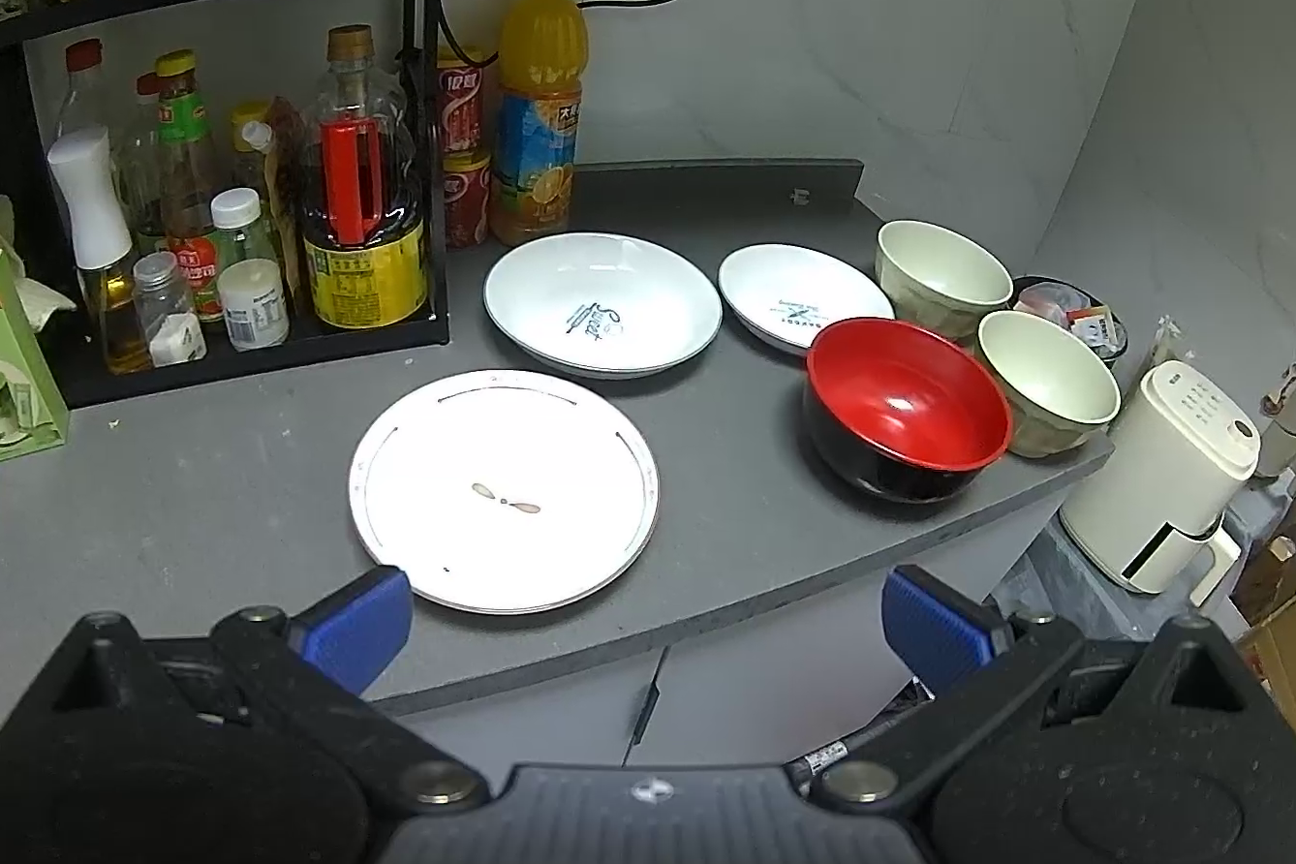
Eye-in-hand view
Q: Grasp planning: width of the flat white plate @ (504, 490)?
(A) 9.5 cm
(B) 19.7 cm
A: (B) 19.7 cm
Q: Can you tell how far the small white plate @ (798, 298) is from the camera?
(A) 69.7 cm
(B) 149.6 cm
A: (A) 69.7 cm
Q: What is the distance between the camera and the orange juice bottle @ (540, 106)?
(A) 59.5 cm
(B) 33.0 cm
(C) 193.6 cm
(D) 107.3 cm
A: (A) 59.5 cm
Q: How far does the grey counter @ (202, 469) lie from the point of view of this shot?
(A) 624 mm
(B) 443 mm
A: (B) 443 mm
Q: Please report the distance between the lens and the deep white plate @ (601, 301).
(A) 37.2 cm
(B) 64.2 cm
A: (B) 64.2 cm
